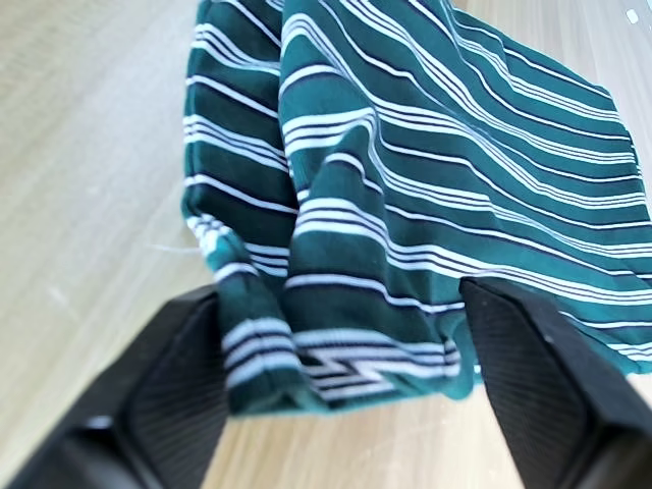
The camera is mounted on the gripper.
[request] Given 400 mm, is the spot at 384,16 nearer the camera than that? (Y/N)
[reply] Y
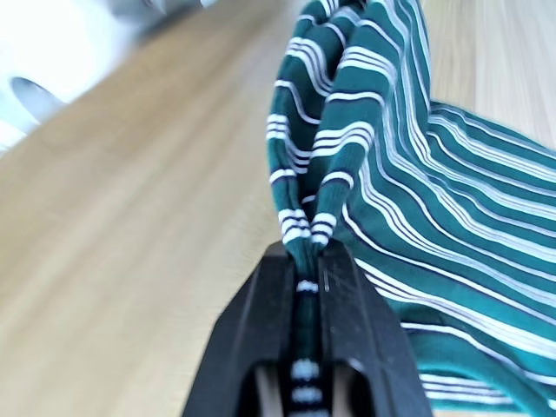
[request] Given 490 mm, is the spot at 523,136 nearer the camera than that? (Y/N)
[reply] Y
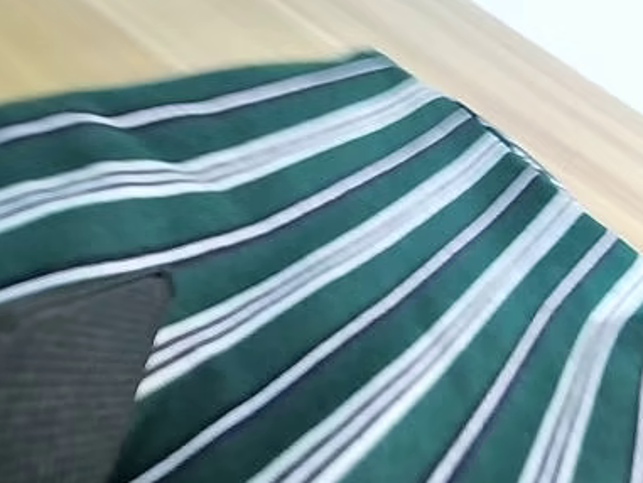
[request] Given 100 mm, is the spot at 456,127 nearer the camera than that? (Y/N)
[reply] N
